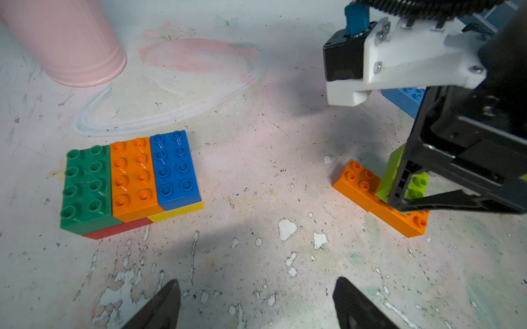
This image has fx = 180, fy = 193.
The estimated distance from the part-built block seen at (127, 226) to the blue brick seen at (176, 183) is 6cm.
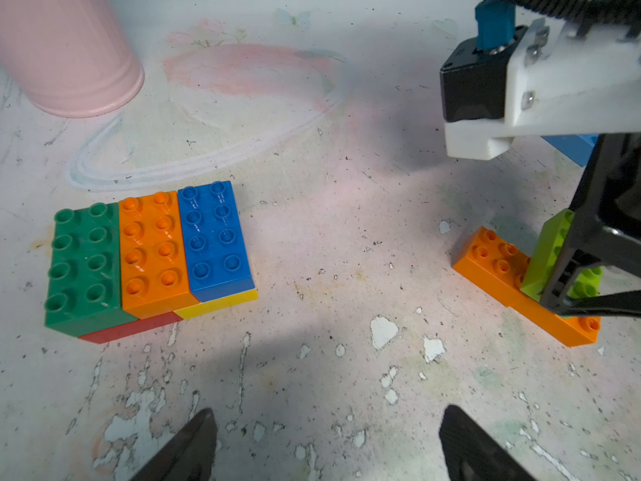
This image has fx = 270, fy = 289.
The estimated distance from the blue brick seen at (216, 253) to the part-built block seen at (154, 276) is 3cm.
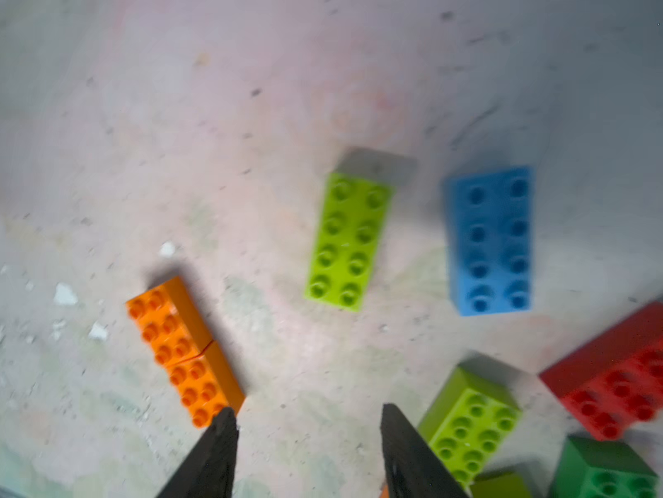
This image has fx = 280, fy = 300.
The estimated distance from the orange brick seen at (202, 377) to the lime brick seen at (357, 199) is 14cm.
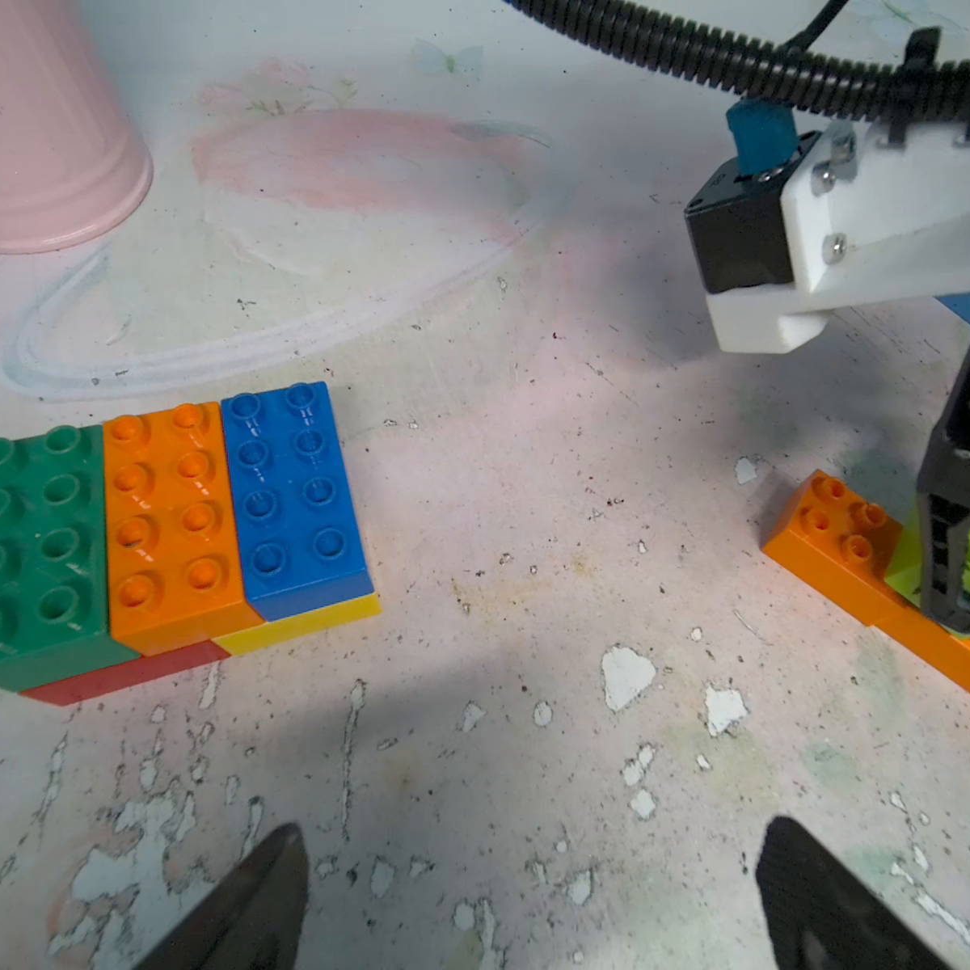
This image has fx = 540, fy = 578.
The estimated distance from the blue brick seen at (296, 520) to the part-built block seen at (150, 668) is 6cm.
